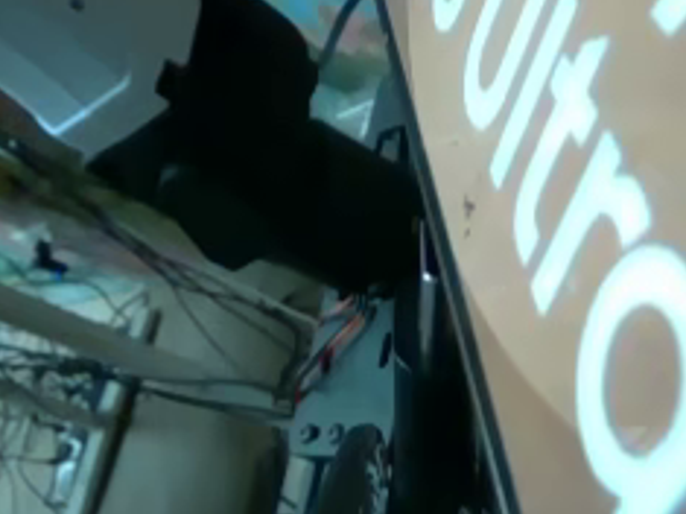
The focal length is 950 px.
Is the spot at pixel (x=395, y=503) located more distant from the camera compared to the spot at pixel (x=109, y=36)? Write 1 for yes and 0 for no. Answer: 0
What's the straight distance from the spot at pixel (x=328, y=176) over to the spot at pixel (x=109, y=36)? Reply in plain English. Answer: As the crow flies, the spot at pixel (x=328, y=176) to the spot at pixel (x=109, y=36) is 4.3in.
Could you figure out which of the spot at pixel (x=322, y=392) and the spot at pixel (x=18, y=56) is farther away? Reply in plain English. Answer: Between the spot at pixel (x=322, y=392) and the spot at pixel (x=18, y=56), the one lying at greater depth is the spot at pixel (x=322, y=392).
